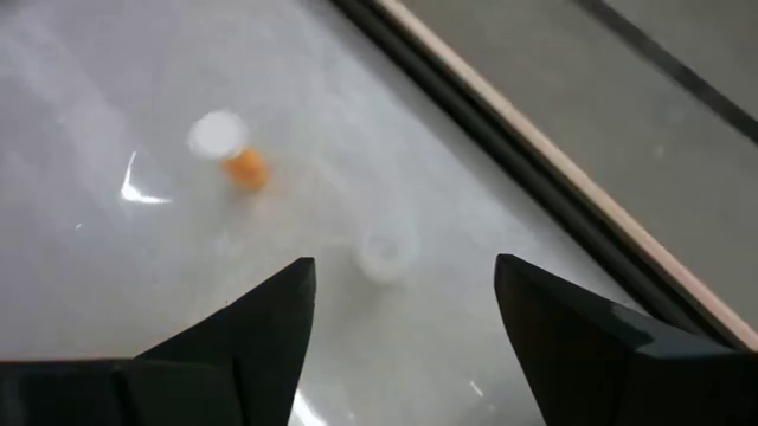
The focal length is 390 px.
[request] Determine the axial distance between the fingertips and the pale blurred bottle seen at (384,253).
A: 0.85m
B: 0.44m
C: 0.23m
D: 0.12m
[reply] D: 0.12m
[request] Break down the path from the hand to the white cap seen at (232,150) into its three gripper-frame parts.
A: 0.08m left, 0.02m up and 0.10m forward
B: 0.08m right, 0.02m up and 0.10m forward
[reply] A: 0.08m left, 0.02m up and 0.10m forward
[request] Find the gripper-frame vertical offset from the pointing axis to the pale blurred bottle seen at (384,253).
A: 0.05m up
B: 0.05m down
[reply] B: 0.05m down
